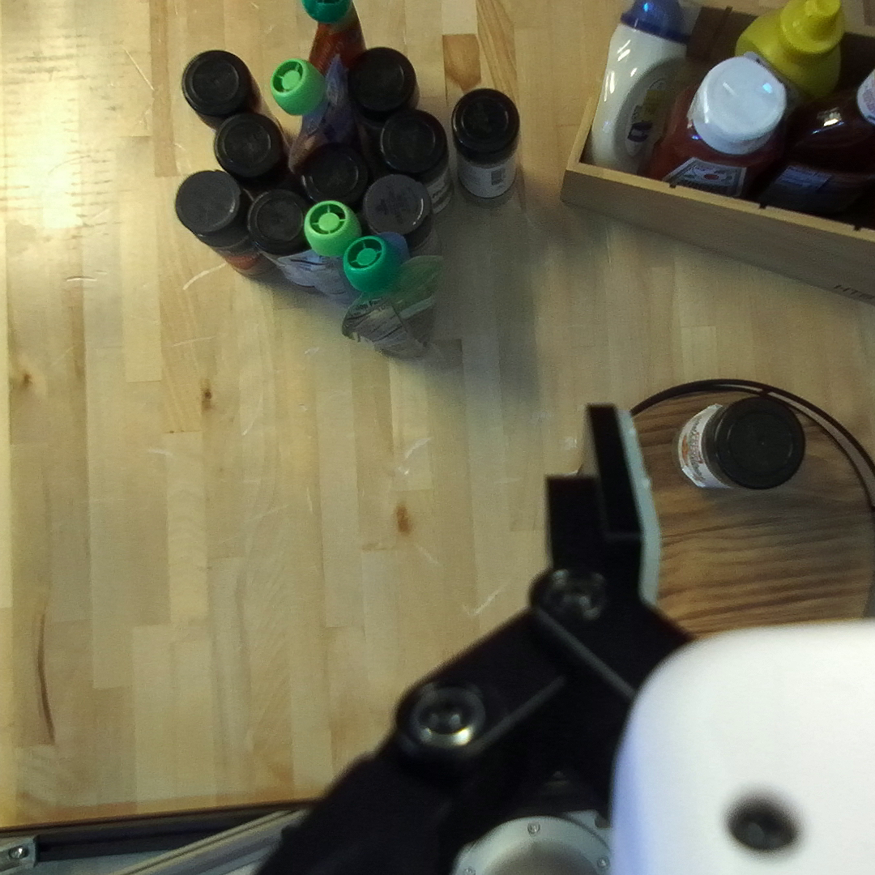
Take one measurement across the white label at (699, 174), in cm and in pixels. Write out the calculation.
Physical size ≈ 4.9 cm
Opposite edges: (673, 170), (744, 182)
Size in the image = √((744 - 673)² + (182 - 170)²) = 72 px
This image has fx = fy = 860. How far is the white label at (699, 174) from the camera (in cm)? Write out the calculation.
Distance = focal length × physical size / size in the image = 860 × 4.9 / 72 = 58.5 cm
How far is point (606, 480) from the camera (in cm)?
12.2
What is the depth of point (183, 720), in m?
0.62
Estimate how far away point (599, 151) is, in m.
0.60
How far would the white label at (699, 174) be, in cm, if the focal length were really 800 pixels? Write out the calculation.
Distance = focal length × physical size / size in the image = 800 × 4.9 / 72 = 54.4 cm
